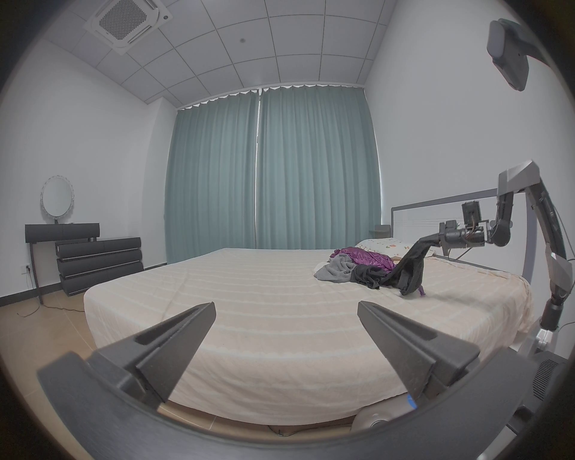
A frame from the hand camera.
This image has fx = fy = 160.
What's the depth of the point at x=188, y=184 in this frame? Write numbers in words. Two hundred eleven centimetres.
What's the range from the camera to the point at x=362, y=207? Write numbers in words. One hundred ninety-two centimetres.
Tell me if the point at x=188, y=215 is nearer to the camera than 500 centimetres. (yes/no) Yes.
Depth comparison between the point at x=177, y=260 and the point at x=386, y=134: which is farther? The point at x=177, y=260.
